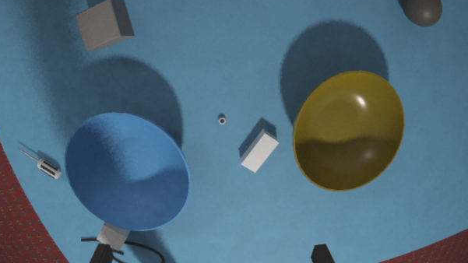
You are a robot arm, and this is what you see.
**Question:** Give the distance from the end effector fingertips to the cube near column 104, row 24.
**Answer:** 285 mm

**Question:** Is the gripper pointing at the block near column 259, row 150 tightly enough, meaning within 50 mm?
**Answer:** no

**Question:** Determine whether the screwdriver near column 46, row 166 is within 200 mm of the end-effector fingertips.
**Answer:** no

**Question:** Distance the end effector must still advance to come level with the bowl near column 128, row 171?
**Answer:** 269 mm

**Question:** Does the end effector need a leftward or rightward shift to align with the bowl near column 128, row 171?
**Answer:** left

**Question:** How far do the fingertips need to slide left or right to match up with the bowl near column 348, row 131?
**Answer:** 214 mm right

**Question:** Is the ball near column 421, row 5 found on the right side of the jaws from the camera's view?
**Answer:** yes

